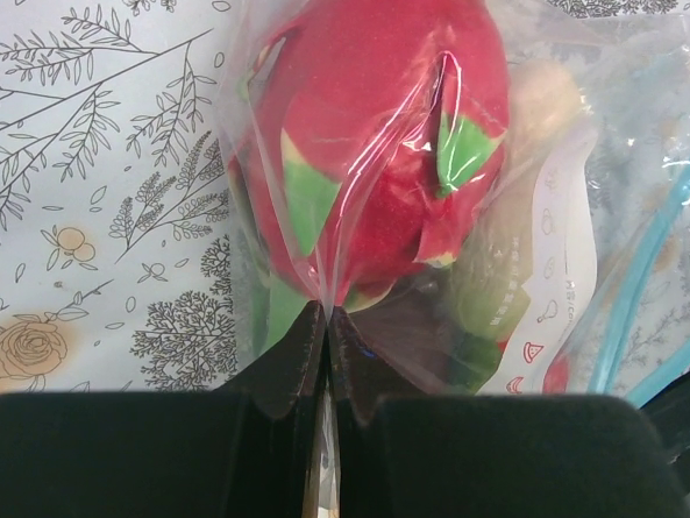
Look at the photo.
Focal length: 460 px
What is the distance between the camera and the zip-top bag seen at (550,265)?
16.3 cm

For the spot at (684,342) and the spot at (217,158), which is farther from the camera?
The spot at (684,342)

Let me know the depth of the spot at (8,515).
2.8 cm

From where this photo was taken, how far away is the spot at (289,348)?
10.2 cm

Find the distance between the spot at (79,346) and the camera.
19.9 cm

The spot at (143,314) is how far from the camera?
20.5 cm

Depth to the spot at (99,385), please.
20.7 cm

